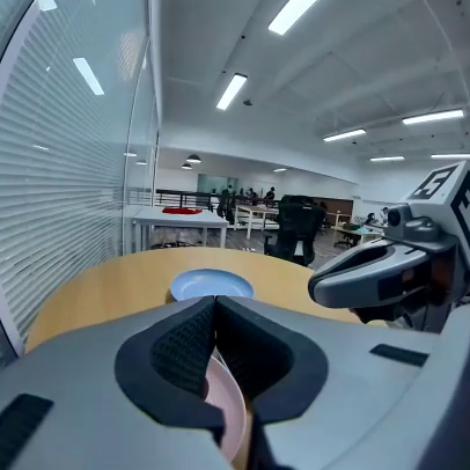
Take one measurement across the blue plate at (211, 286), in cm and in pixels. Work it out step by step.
Real size ≈ 25.0 cm
Edge pixels: (170, 285), (249, 282)
Apparent size = √((249 − 170)² + (285 − 282)²) = 79 px
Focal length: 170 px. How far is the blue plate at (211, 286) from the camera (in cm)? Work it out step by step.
Depth = focal length × real size ÷ apparent size = 170 × 25.0 ÷ 79 = 53.8 cm
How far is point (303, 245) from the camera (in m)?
1.682
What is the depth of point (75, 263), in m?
0.569
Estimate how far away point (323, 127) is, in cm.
487.7
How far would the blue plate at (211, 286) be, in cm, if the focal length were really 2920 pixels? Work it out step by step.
Depth = focal length × real size ÷ apparent size = 2920 × 25.0 ÷ 79 = 924.1 cm
